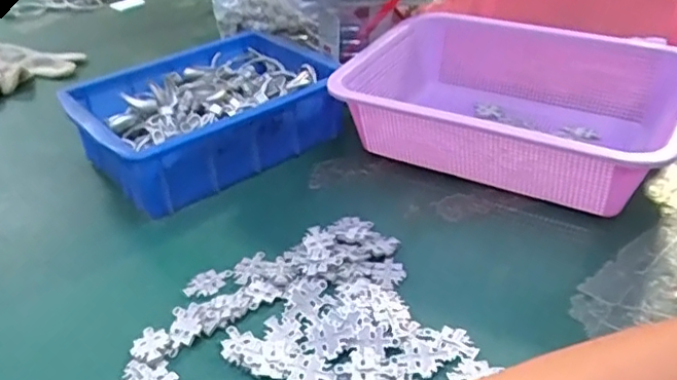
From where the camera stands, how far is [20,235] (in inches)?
20.11

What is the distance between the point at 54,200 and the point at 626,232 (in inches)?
19.56

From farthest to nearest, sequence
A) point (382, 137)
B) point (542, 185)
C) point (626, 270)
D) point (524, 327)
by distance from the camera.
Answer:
point (382, 137) → point (542, 185) → point (626, 270) → point (524, 327)

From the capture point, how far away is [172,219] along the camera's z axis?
52.5cm

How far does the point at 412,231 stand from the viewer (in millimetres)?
496

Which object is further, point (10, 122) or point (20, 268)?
point (10, 122)

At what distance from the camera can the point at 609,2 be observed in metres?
0.778

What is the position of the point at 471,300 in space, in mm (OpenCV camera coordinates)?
(93, 78, 424)

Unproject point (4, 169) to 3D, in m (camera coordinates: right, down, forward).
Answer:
(-0.335, -0.020, 0.607)

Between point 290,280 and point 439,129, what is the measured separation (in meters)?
0.178

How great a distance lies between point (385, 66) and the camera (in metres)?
0.617

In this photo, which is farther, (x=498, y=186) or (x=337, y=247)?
(x=498, y=186)

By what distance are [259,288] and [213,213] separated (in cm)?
11.5

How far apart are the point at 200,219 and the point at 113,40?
492mm

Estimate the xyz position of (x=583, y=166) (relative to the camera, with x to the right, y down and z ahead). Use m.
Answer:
(0.182, -0.017, 0.447)

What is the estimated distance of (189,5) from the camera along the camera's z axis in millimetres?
1001

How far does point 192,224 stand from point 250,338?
5.94 inches

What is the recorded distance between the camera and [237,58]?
681mm

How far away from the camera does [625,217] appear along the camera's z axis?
1.632ft

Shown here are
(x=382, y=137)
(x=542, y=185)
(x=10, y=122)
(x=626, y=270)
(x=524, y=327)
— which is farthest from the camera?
(x=10, y=122)

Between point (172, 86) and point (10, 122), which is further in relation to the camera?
point (10, 122)

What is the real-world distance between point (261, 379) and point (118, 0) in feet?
2.723

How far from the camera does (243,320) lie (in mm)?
422
